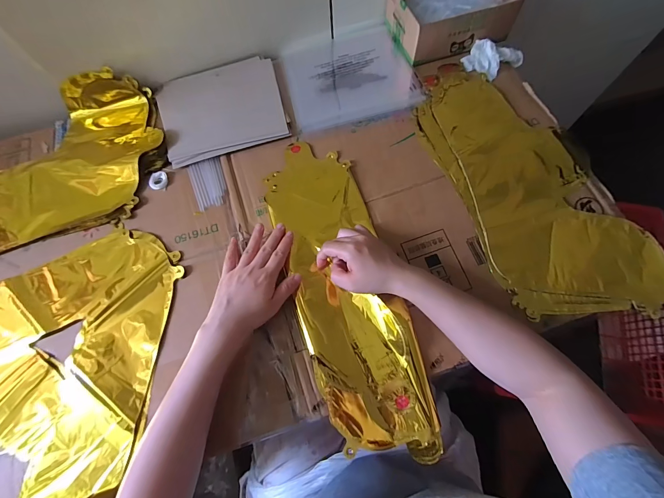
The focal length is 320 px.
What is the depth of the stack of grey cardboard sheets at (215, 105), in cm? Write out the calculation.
Endpoints: (162, 128), (280, 93)
Real span ≈ 20.1 cm
Apparent span = √((280 − 162)² + (128 − 93)²) = 123 px
Distance from the camera = focal length × real span / apparent span = 320 × 20.1 / 123 = 52.3 cm
